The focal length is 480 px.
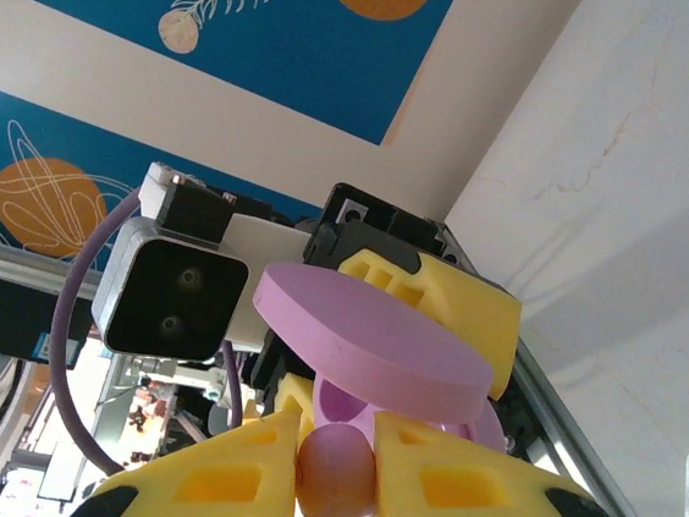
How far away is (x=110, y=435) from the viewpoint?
0.927 metres

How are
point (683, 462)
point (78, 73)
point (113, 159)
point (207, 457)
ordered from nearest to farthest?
point (207, 457) < point (683, 462) < point (78, 73) < point (113, 159)

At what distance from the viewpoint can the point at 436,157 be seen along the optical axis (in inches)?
28.78

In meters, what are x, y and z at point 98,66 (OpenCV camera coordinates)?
(-0.316, -0.247, 0.606)

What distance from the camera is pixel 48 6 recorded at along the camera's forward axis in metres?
0.566

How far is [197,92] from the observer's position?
0.638 meters

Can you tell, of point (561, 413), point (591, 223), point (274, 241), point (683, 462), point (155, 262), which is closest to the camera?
point (155, 262)

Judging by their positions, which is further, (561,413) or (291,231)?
(561,413)

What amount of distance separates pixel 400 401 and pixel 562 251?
18.34 inches

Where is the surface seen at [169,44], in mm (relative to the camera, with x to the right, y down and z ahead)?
(-223, -272, 604)

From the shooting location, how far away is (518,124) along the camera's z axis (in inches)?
24.87

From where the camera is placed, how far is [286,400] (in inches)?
6.24

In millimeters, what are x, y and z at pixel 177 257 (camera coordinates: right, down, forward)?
(-53, 0, 151)

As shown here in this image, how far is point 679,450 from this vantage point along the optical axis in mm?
334

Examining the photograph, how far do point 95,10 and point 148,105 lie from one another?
0.401 ft

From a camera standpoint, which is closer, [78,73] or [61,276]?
[78,73]

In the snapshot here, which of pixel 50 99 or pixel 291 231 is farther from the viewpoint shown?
pixel 50 99

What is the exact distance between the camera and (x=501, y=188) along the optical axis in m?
0.624

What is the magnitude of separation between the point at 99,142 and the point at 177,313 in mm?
601

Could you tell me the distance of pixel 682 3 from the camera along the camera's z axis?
45.2 centimetres

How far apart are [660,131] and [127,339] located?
469mm

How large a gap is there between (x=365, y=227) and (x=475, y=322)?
48 mm

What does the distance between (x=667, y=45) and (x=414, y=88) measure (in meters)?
0.302
